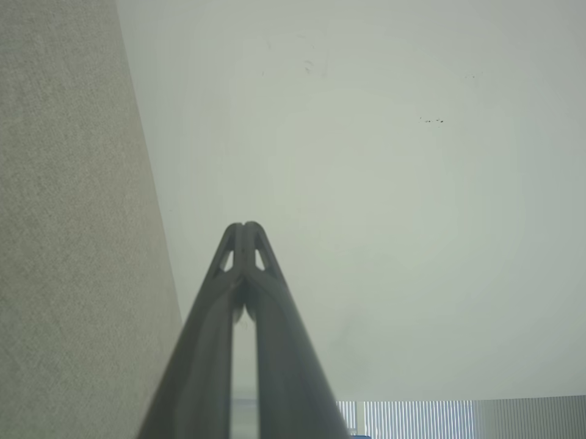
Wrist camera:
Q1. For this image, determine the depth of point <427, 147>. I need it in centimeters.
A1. 63.0 cm.

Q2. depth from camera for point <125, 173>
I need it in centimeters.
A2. 31.0 cm.

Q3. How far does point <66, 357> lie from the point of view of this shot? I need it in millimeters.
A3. 202 mm.

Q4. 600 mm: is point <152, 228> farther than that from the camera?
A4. Nope.

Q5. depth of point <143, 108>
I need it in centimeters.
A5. 52.8 cm.

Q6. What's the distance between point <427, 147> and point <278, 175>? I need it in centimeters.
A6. 30.2 cm.

